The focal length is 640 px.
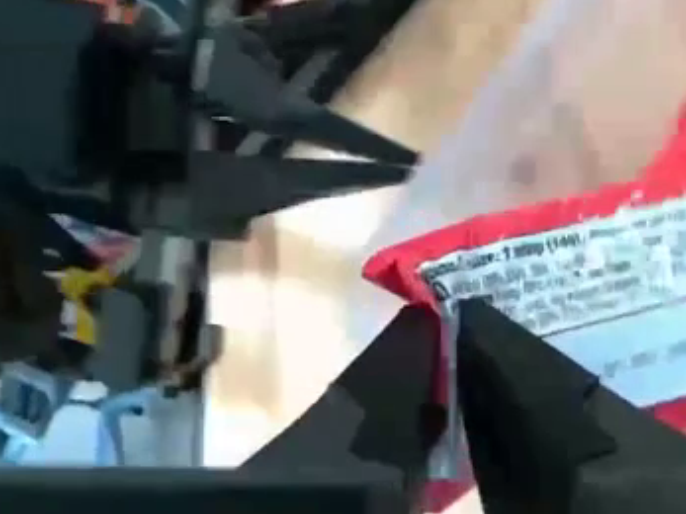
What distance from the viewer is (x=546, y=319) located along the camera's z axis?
0.110 meters

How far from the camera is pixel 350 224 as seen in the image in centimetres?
35.0

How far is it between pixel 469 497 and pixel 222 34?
0.182m

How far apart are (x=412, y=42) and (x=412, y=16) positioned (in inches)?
0.72

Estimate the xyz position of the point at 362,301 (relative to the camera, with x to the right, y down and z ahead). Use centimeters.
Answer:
(1.0, 2.2, 32.1)

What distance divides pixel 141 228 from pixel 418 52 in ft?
0.609

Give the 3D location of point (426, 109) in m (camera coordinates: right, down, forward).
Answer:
(0.042, -0.074, 0.318)

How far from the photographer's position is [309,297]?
0.371 meters

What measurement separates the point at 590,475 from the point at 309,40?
14.70 inches

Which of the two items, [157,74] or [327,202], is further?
[327,202]

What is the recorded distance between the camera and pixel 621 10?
0.222 meters

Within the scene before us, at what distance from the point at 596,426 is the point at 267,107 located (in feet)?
0.579

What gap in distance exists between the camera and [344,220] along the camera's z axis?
1.173ft

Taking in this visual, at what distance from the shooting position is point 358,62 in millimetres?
390

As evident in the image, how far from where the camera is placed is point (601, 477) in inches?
2.12

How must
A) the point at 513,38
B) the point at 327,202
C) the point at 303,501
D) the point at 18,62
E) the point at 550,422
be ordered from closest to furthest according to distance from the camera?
the point at 303,501
the point at 550,422
the point at 18,62
the point at 513,38
the point at 327,202

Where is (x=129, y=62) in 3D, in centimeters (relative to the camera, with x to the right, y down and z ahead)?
(-7.0, -6.4, 21.4)

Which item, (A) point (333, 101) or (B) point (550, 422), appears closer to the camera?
(B) point (550, 422)

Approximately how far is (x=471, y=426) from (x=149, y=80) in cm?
16.9

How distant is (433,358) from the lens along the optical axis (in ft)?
0.281

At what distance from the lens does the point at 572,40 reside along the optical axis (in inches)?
9.47

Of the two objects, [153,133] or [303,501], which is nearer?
[303,501]

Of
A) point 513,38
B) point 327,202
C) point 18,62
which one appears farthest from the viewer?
point 327,202
